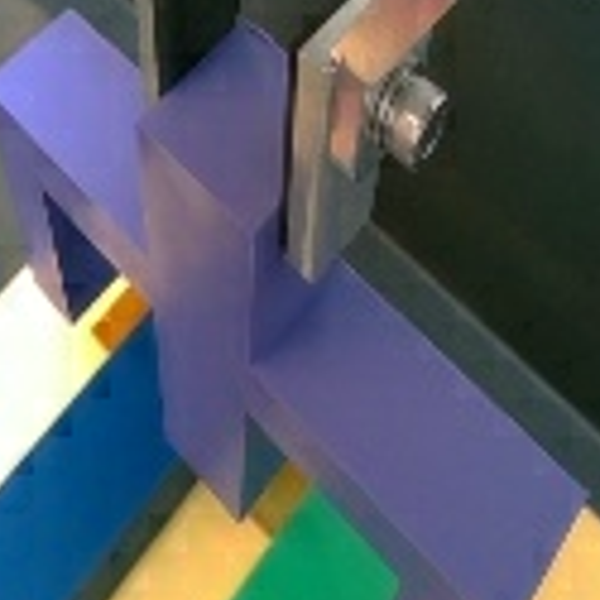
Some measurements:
**Question:** Is it the case that the spot at (304, 559) is closer to the camera than the spot at (468, 79)?
A) No
B) Yes
**Answer:** B)

**Question:** Identify whichever of the spot at (453, 516) and the spot at (415, 319) lies farther from the camera.
A) the spot at (453, 516)
B) the spot at (415, 319)
**Answer:** B)

**Question:** how far away is the spot at (127, 549) from the camera in this shot
A) 0.379 meters
B) 0.233 meters
C) 0.143 meters
**Answer:** B)

**Question:** Distance, the spot at (415, 319) to the spot at (468, 79)?
A) 0.014 meters
B) 0.086 meters
C) 0.026 meters
D) 0.047 meters
**Answer:** B)

